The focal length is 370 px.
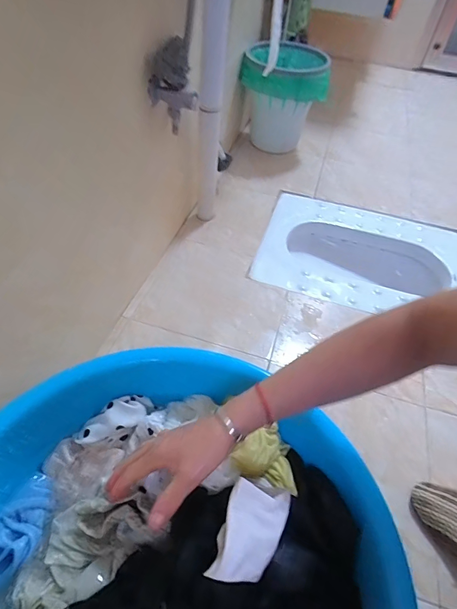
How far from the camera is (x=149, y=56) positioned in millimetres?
586

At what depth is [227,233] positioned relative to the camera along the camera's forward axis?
3.201 feet

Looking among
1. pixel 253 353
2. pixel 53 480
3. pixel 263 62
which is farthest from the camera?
pixel 263 62

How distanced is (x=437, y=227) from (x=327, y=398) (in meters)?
0.893

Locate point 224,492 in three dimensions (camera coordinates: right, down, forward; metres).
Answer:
(-0.005, 0.227, 0.445)

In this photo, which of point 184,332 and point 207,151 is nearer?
point 184,332

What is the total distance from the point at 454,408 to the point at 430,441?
8.6 centimetres

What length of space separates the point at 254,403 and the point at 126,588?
0.222 metres

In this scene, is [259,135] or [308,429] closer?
[308,429]

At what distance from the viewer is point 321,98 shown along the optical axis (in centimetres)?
106.3

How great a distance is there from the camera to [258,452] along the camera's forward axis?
45.4cm

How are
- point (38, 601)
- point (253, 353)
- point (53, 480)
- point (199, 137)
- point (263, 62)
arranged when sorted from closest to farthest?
point (38, 601) → point (53, 480) → point (253, 353) → point (199, 137) → point (263, 62)

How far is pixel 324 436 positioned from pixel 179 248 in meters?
0.596

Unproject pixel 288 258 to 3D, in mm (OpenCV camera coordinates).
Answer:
(176, -135, 1080)

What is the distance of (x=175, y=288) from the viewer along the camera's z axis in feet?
2.673

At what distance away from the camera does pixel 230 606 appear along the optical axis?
34.4 cm

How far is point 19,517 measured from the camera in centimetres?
43.2

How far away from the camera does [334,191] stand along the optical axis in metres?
1.284

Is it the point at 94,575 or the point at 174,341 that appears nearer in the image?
the point at 94,575

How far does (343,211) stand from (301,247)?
6.23 inches

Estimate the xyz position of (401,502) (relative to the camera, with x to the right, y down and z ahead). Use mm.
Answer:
(264, 303, 562)

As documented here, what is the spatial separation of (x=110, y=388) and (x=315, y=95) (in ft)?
3.196

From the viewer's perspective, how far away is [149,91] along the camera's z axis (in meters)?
0.628
